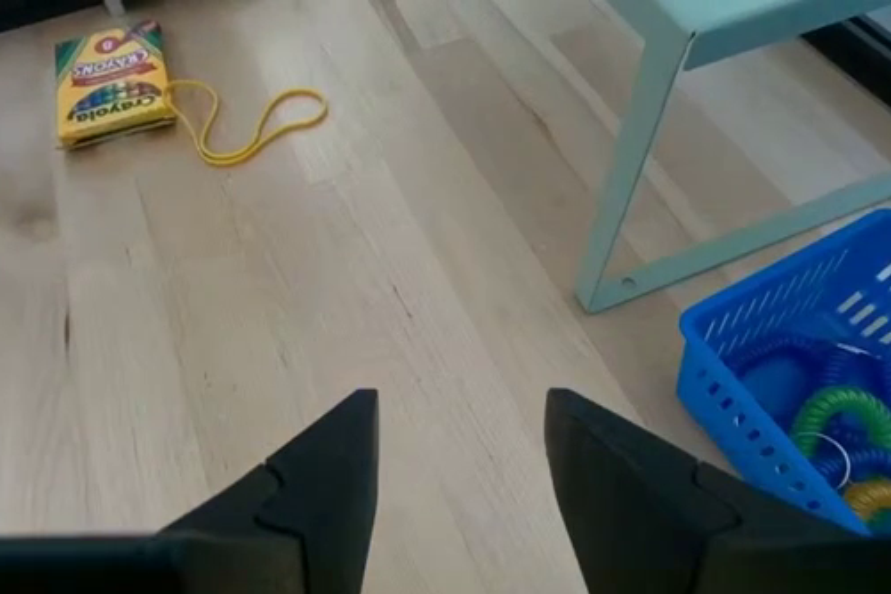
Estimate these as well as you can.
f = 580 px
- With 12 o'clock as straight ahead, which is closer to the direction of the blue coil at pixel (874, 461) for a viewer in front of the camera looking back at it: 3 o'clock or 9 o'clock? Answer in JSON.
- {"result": "9 o'clock"}
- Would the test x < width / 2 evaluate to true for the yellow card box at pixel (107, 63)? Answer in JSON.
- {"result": "yes"}
